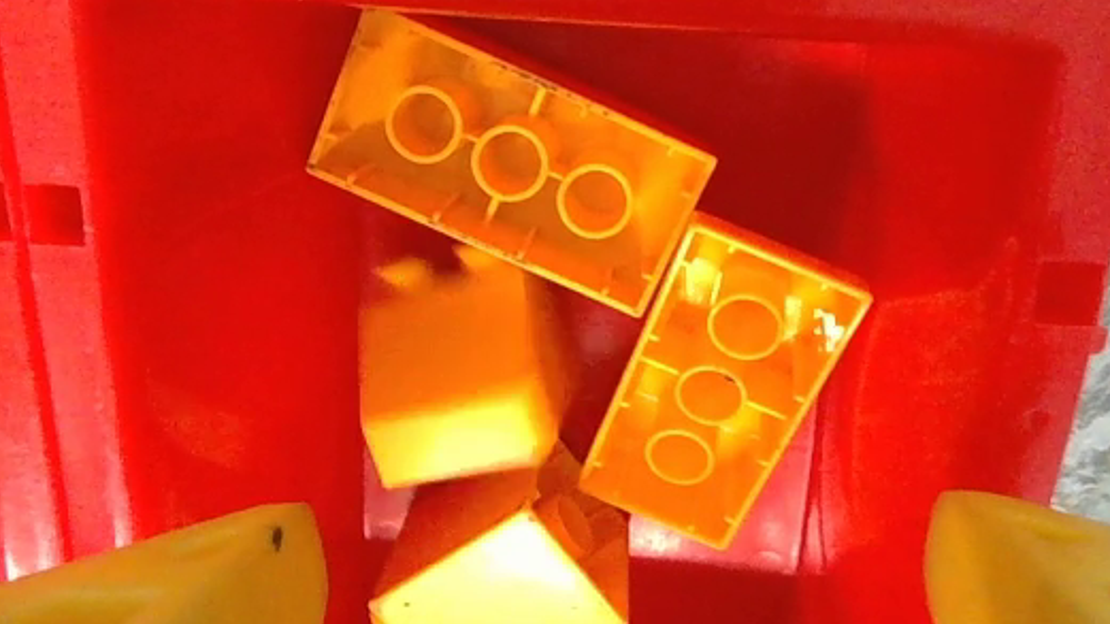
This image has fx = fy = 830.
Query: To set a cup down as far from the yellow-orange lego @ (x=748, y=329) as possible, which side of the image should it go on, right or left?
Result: left
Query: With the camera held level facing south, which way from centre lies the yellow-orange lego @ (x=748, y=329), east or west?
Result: west
